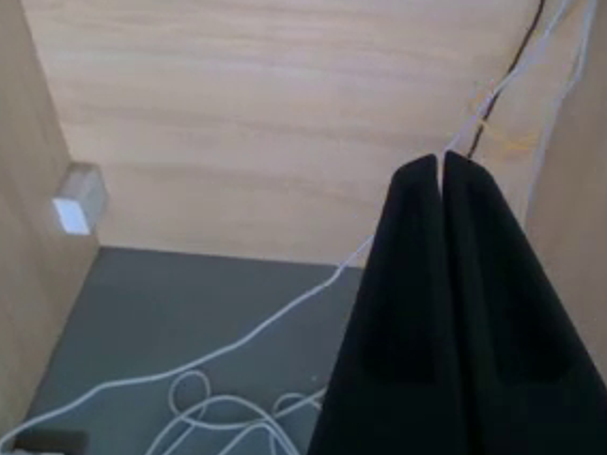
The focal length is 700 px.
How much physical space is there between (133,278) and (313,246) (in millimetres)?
313

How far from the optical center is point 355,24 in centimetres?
92.3

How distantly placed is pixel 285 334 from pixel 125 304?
10.86 inches

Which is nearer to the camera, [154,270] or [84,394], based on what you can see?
[84,394]

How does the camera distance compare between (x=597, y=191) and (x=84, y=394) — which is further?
(x=84, y=394)

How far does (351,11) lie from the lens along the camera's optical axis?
91.0 centimetres

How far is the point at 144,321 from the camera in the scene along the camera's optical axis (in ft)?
4.024

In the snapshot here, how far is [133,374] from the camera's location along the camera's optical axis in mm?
1170

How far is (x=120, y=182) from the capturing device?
120.8 centimetres

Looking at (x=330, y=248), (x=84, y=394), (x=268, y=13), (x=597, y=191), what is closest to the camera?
(x=597, y=191)

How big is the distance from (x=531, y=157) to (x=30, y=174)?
717 mm

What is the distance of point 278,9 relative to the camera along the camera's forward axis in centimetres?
92.4

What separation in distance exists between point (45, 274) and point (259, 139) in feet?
1.252

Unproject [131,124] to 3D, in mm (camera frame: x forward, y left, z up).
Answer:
(1110, 254, 154)

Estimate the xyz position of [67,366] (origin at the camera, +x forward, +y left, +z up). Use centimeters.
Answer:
(118.1, 36.4, -21.8)

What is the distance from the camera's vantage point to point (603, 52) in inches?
31.01

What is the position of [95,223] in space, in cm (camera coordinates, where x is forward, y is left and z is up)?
(119.3, 32.8, 0.7)

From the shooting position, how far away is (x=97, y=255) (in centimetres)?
130.7

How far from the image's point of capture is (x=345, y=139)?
1.071m

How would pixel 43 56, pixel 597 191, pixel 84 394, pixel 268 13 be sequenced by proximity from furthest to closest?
pixel 84 394, pixel 43 56, pixel 268 13, pixel 597 191

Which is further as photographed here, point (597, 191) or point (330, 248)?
point (330, 248)

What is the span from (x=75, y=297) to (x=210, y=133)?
382mm

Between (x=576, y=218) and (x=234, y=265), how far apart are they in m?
0.639
